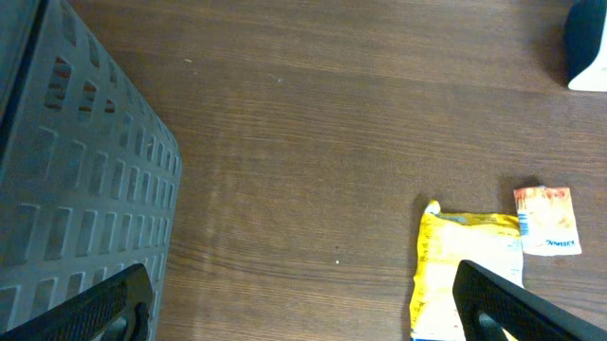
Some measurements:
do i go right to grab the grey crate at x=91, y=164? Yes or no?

No

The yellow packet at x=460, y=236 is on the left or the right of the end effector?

Right

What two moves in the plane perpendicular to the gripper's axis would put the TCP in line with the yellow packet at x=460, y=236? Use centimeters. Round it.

Right by 18 cm, down by 14 cm

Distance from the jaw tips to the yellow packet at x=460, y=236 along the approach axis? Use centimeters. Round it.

21 cm

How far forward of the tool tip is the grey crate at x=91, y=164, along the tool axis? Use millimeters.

105 mm

